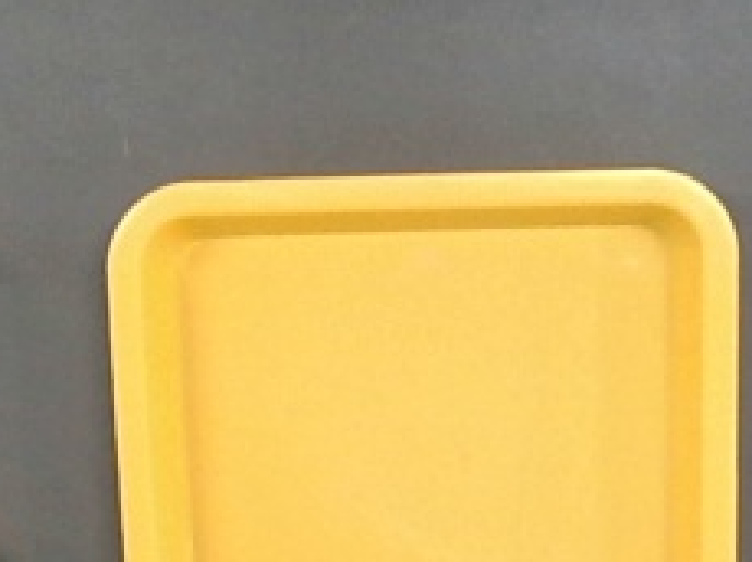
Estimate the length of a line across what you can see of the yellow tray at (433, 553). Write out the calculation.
True size: about 26.7 cm
Edge pixels: (122, 545), (737, 545)
Size in pixels = 737 - 122 = 615 px
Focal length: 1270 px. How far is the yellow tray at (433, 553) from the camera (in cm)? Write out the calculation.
Depth = focal length * true size / size in pixels = 1270 * 26.7 / 615 = 55.1 cm
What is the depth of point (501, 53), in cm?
54.6
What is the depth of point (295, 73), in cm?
55.1
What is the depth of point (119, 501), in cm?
58.3
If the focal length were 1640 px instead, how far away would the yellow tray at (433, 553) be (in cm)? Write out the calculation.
Depth = focal length * true size / size in pixels = 1640 * 26.7 / 615 = 71.2 cm
